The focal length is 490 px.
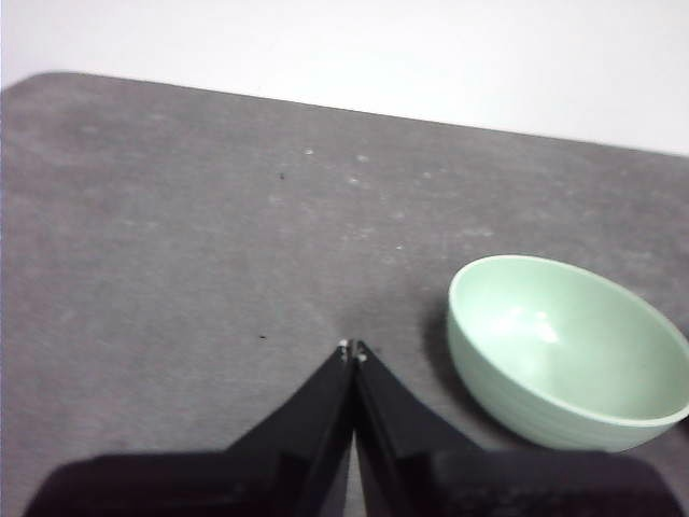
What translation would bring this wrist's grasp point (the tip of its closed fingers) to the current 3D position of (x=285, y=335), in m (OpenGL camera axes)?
(-0.043, -0.022, -0.182)

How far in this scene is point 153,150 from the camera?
0.522 metres

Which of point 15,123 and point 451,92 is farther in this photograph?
point 451,92

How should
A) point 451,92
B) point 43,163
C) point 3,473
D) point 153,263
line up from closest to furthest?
point 3,473
point 153,263
point 43,163
point 451,92

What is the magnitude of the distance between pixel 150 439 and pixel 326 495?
18.0cm

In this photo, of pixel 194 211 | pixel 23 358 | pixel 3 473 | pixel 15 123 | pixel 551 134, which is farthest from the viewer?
pixel 551 134

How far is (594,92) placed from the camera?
2.543ft

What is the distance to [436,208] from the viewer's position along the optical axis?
0.517m

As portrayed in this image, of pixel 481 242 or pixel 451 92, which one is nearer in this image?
pixel 481 242

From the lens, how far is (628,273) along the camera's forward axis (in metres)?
0.465

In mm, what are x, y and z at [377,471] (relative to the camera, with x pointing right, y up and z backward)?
(5, -39, -90)

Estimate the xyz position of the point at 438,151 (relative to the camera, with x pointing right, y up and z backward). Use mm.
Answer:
(119, 149, -673)

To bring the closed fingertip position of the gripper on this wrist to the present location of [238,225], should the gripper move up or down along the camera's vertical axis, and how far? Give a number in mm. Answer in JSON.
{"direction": "up", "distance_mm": 56}

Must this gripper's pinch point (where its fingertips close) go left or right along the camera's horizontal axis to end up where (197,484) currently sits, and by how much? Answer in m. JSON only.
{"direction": "left", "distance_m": 0.017}

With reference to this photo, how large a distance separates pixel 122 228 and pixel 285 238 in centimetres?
12.8

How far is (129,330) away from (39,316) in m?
0.054

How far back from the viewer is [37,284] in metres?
0.317

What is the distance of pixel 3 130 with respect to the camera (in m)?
0.506

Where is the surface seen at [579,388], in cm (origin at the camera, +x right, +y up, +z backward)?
(14.3, -8.1, -30.9)

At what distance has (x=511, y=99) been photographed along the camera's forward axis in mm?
775

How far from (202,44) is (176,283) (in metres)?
0.494

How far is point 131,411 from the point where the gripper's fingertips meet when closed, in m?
0.170

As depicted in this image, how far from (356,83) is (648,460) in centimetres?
62.3

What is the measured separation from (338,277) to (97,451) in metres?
0.201

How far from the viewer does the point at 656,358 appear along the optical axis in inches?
11.62

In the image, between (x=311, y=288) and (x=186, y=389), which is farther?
(x=311, y=288)

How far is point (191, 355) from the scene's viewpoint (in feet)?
0.943
